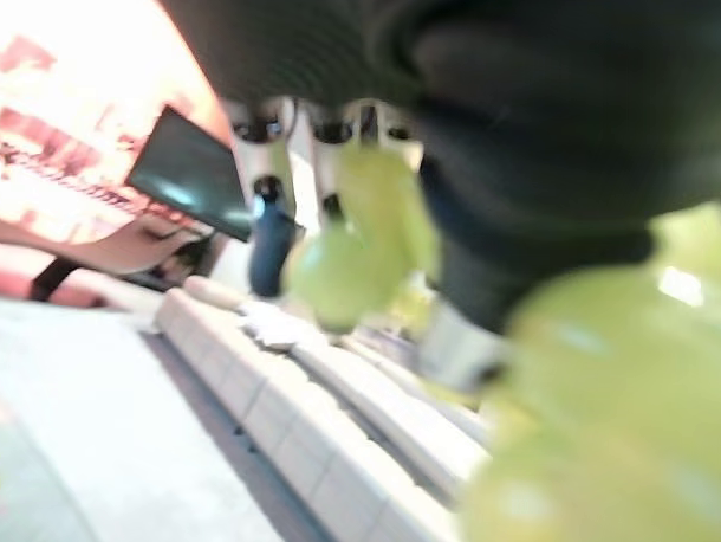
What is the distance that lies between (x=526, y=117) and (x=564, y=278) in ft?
0.08

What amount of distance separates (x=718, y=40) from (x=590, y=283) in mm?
33

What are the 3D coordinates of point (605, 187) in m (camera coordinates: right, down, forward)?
(0.029, -0.010, 0.044)

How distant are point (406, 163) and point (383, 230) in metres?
0.01

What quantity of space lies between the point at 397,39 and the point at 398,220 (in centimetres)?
4.0

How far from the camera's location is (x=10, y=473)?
0.59m

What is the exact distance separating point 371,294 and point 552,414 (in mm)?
47

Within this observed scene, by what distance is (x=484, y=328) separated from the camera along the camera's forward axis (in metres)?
0.06

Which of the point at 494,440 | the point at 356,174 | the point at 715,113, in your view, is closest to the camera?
the point at 715,113

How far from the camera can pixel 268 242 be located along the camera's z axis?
3.83 inches

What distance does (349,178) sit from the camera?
8.3 centimetres

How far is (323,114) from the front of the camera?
0.224 feet

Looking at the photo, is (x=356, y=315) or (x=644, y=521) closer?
(x=644, y=521)

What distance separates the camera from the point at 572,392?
4.8cm

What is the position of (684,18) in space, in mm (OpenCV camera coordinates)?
(39, -30, 44)

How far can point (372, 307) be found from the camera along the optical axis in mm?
89

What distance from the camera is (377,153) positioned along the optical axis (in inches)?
3.20

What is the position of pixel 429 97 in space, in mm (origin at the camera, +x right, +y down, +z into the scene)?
(9, -23, 51)

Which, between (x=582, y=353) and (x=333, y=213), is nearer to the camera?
(x=582, y=353)

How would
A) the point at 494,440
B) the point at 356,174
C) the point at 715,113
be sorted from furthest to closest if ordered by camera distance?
the point at 356,174, the point at 494,440, the point at 715,113

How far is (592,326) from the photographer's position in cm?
4.9

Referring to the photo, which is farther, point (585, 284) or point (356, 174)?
point (356, 174)

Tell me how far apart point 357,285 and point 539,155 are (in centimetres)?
5.2
